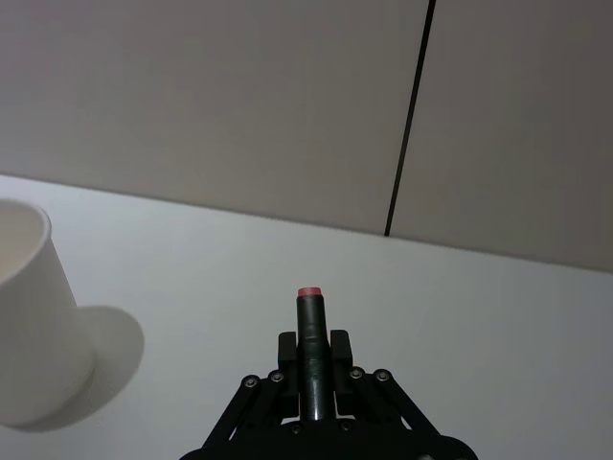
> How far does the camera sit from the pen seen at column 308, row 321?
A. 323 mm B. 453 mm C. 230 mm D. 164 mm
D. 164 mm
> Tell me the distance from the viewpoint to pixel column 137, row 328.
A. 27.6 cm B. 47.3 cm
A. 27.6 cm
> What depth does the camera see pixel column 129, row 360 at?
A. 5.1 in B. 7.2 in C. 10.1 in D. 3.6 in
C. 10.1 in
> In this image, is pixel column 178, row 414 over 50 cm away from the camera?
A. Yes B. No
B. No
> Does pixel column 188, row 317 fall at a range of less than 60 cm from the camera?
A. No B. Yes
B. Yes
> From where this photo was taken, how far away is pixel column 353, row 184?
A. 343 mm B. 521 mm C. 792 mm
A. 343 mm
